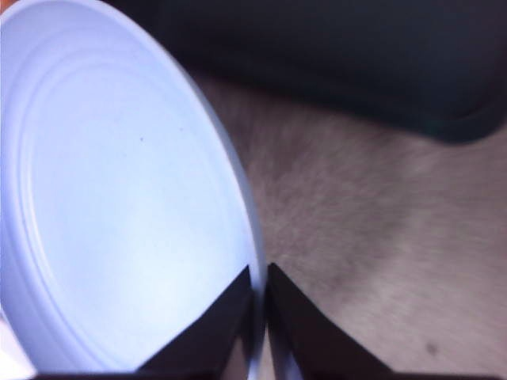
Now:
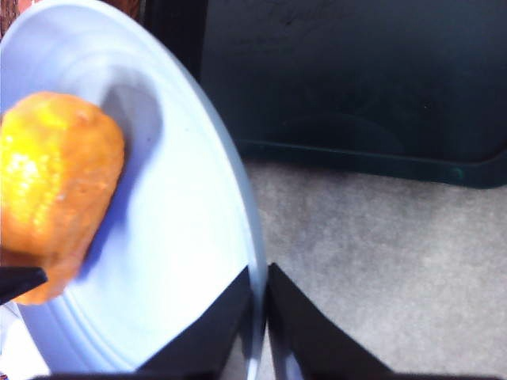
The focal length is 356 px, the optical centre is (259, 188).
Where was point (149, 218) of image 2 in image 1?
[132, 99]
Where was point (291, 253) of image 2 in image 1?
[252, 180]
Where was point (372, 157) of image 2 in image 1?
[357, 98]
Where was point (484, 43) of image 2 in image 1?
[479, 16]
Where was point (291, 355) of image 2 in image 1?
on the gripper
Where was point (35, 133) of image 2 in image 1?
out of view
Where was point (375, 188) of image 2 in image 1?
[350, 128]
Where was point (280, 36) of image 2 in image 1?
out of view
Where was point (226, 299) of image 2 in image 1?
on the gripper
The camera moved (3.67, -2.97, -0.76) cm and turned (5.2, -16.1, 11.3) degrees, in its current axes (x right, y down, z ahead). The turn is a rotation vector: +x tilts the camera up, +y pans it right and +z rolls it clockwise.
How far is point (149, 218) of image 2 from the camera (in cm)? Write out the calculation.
Match in image 1: (132, 99)
Lens distortion: small
Without the rotation = (132, 99) rotated by (-5.2, 16.1, -11.3) degrees = (227, 152)
Parallax in x = 227 - 149 = 78 px
Pixels from centre = 227 - 259 = -32 px
Depth = (focal length * move right - pixels from centre * move ahead) / parallax = (356 * 3.67 - (-32) * (-0.76)) / 78 = (1306.52 - 24.32) / 78 = 1282.2 / 78 = 16.4 cm
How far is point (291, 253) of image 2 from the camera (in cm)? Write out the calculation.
Match in image 1: (252, 180)
Lens distortion: small
Without the rotation = (252, 180) rotated by (-5.2, 16.1, -11.3) degrees = (355, 204)
Parallax in x = 355 - 291 = 64 px
Pixels from centre = 355 - 259 = 96 px
Depth = (focal length * move right - pixels from centre * move ahead) / parallax = (356 * 3.67 - 96 * (-0.76)) / 64 = (1306.52 - (-72.96)) / 64 = 1379.48 / 64 = 21.6 cm
